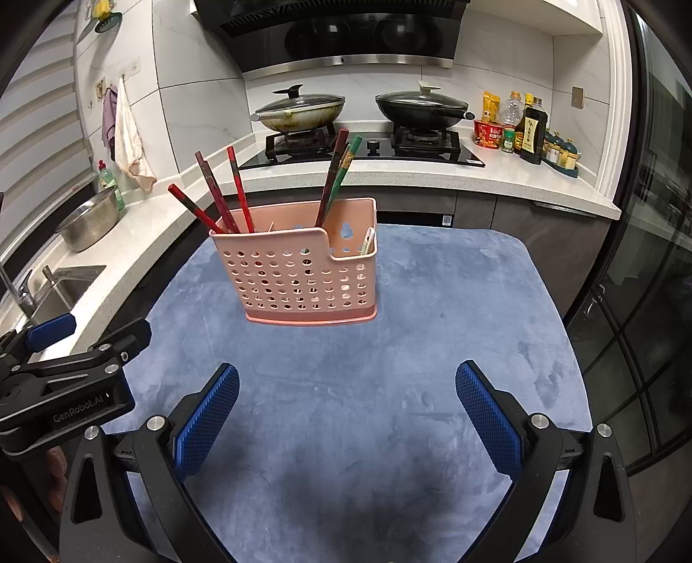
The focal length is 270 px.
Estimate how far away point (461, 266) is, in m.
0.420
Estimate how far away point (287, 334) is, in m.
0.349
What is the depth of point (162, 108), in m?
0.509
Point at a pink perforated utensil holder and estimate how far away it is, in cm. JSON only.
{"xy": [299, 274], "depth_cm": 29.8}
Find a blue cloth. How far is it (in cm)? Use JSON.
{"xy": [347, 450], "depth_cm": 23.6}
